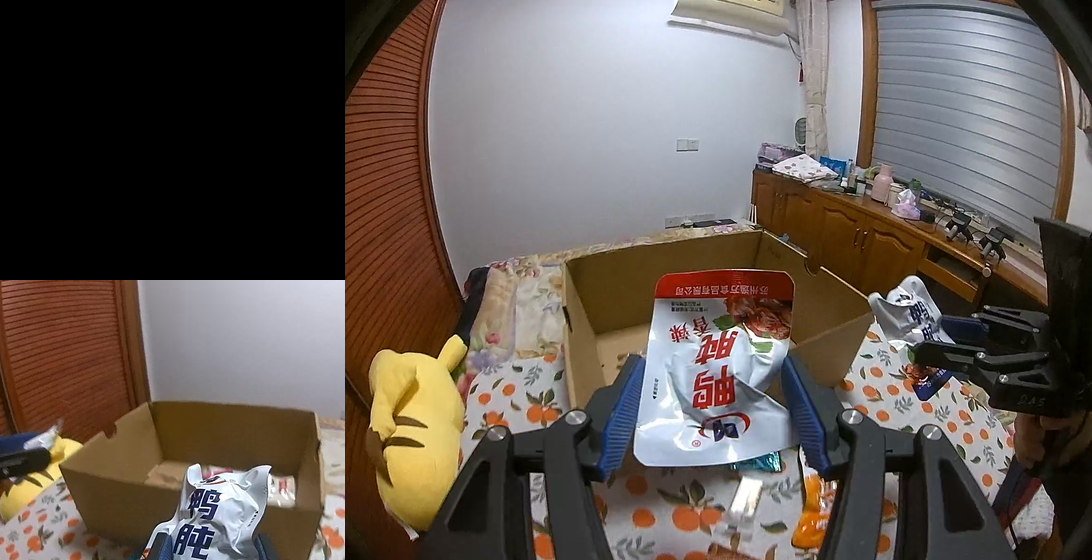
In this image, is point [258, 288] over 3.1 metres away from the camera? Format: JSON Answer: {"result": false}
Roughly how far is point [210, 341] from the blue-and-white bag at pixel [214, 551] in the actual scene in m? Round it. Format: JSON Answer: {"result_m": 2.1}
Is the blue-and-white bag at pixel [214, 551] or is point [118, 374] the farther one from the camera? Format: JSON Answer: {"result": "point [118, 374]"}
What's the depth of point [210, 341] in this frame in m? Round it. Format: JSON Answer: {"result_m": 2.1}
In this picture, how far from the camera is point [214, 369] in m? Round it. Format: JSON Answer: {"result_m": 2.2}
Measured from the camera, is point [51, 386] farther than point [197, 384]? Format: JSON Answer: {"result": false}
